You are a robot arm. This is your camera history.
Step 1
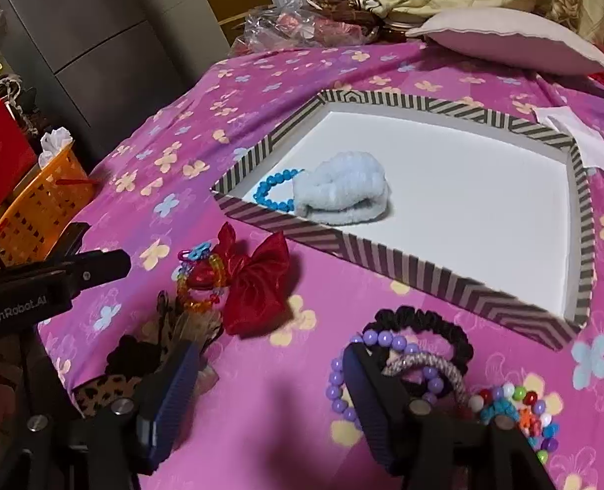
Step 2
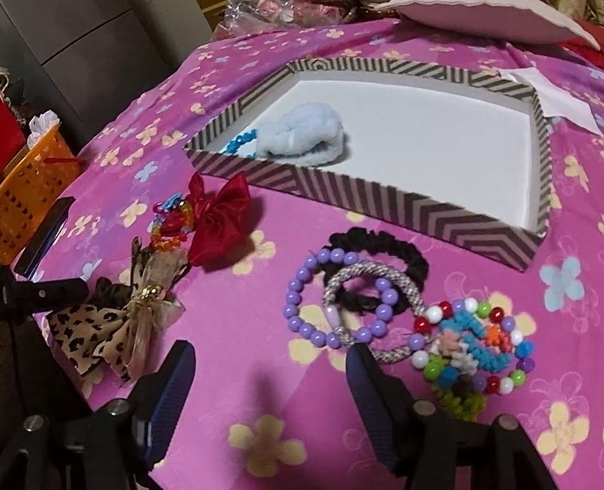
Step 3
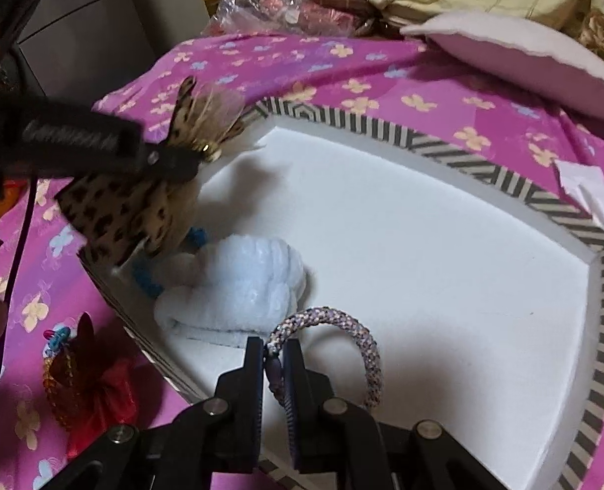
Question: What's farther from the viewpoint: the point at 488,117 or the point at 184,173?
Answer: The point at 488,117

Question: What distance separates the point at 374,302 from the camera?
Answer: 0.17m

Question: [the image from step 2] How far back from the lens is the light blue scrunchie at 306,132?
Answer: 0.25m

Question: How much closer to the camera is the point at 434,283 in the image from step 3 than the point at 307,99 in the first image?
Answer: 0.27m

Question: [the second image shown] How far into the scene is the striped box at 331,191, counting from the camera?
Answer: 0.22m

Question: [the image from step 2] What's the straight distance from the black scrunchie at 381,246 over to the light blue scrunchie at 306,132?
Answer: 0.12m

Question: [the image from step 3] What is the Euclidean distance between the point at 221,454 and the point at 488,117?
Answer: 0.39m

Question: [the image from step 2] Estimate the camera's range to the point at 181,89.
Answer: 0.60m

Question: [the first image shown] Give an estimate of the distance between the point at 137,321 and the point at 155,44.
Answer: 1.45m

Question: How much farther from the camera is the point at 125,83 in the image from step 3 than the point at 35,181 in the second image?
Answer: 0.64m

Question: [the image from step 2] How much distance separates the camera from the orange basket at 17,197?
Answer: 0.37m

